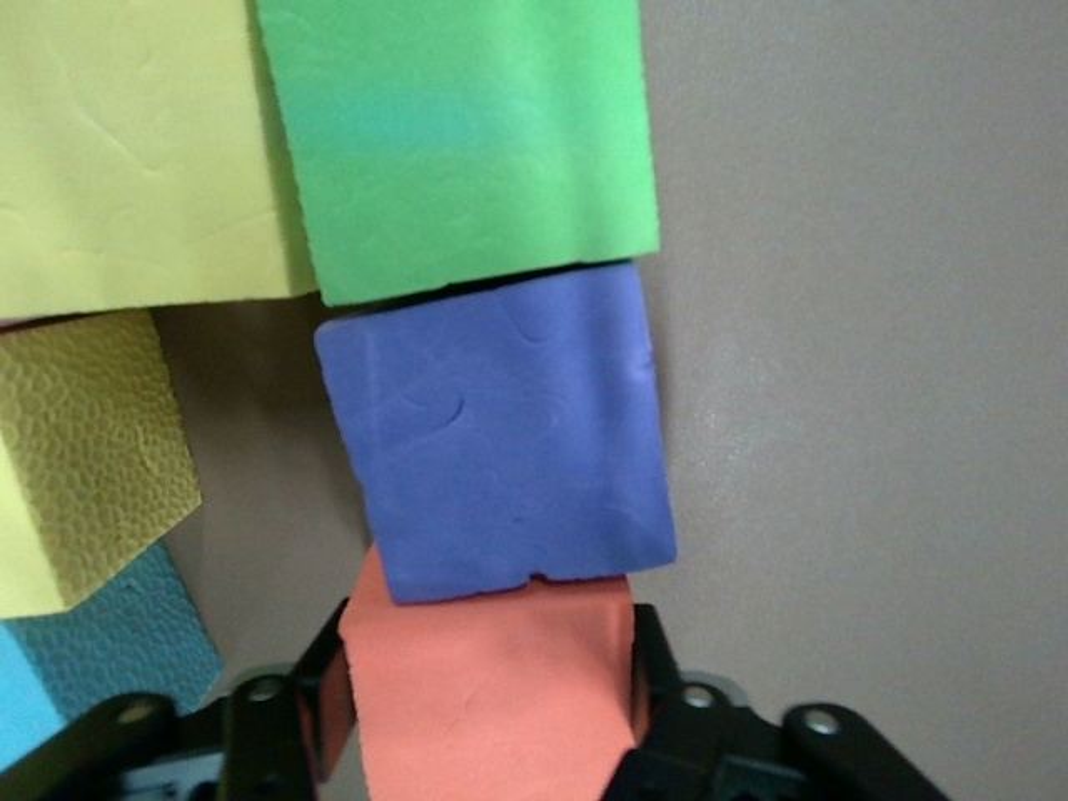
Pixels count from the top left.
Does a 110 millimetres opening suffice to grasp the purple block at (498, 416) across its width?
Yes

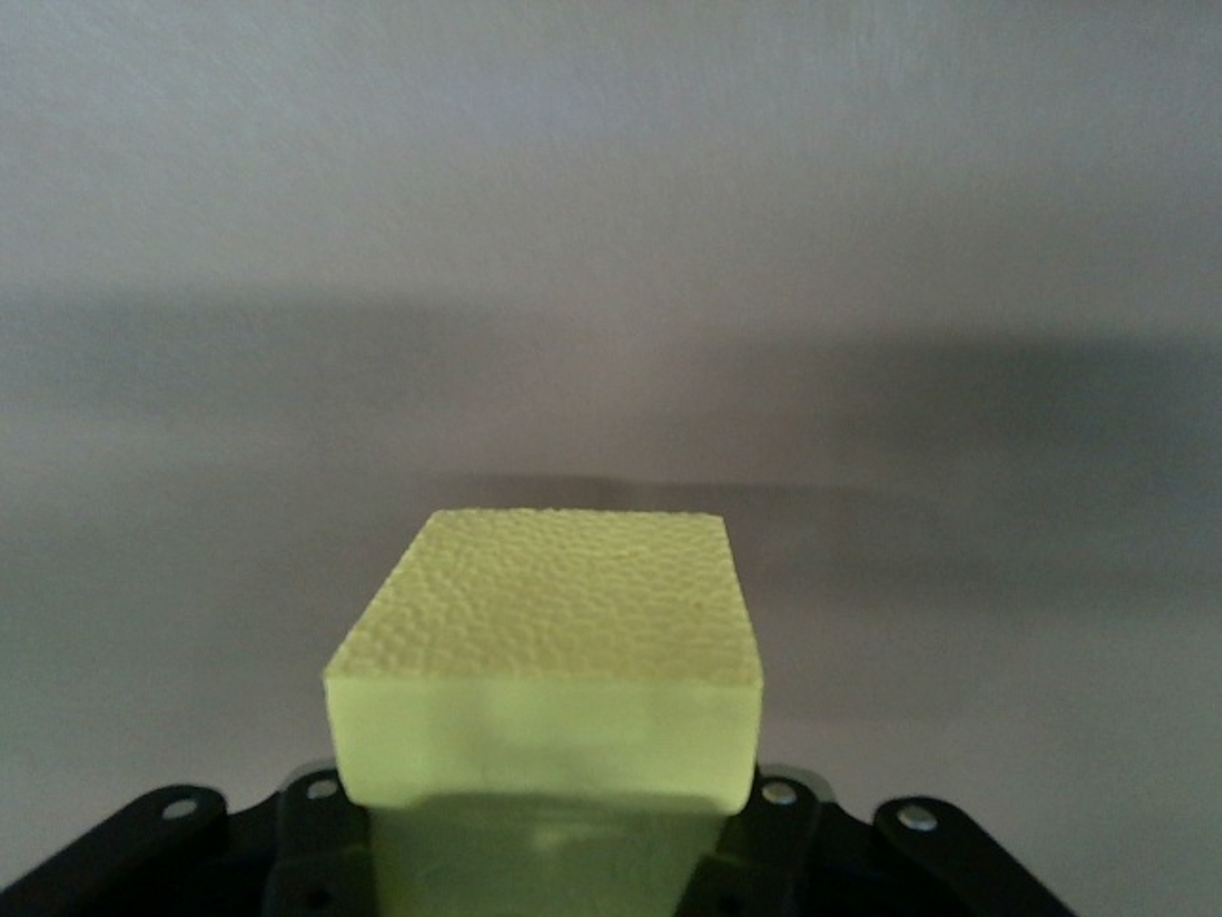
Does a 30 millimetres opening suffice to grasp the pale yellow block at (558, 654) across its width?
No

